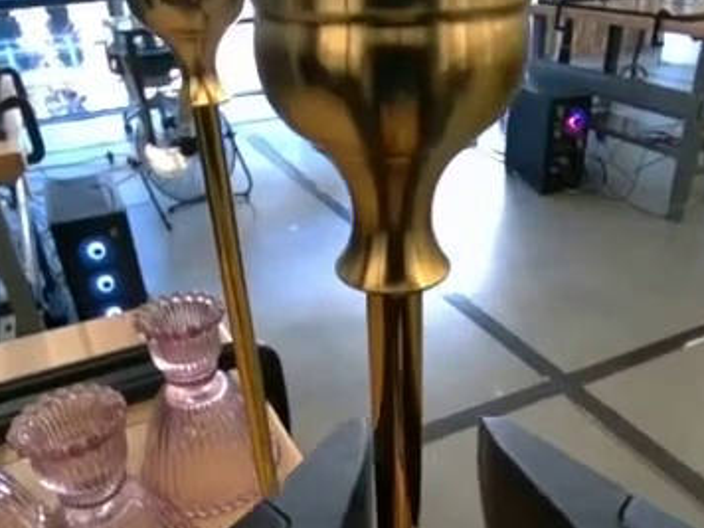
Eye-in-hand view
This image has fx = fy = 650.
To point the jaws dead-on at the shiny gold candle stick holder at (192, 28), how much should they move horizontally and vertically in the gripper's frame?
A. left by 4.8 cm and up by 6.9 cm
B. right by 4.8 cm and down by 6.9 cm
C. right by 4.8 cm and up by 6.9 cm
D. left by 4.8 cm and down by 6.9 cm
A. left by 4.8 cm and up by 6.9 cm
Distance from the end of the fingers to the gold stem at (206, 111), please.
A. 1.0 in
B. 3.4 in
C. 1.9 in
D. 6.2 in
B. 3.4 in
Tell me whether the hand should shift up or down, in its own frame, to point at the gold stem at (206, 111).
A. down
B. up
B. up
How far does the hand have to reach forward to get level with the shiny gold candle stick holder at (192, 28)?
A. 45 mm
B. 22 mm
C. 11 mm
A. 45 mm
